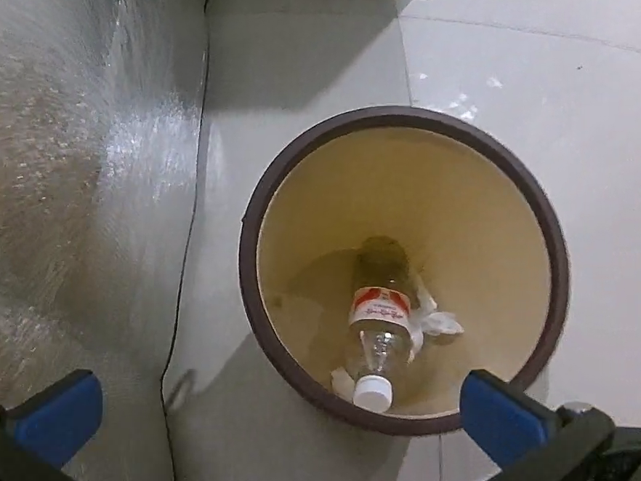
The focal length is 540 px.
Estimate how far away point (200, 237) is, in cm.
64.8
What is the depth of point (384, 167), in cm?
46.6
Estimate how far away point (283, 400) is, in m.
0.587
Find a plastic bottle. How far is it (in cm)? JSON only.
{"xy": [384, 294], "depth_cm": 50.7}
